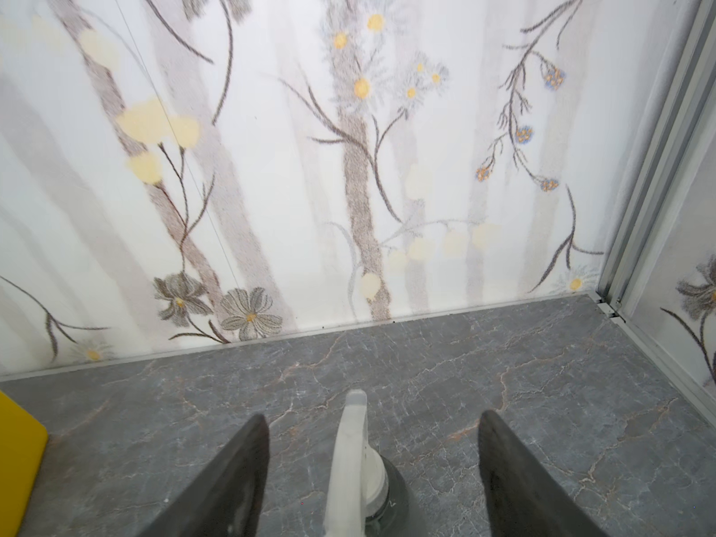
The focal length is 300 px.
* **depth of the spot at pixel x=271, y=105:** 35.1 cm.
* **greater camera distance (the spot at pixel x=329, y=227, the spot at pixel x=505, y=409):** The spot at pixel x=329, y=227.
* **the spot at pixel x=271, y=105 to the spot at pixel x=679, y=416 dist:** 55.2 cm.
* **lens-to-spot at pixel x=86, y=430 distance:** 41.9 cm.
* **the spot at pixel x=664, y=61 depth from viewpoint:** 33.0 cm.
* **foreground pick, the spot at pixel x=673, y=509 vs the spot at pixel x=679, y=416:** The spot at pixel x=673, y=509.
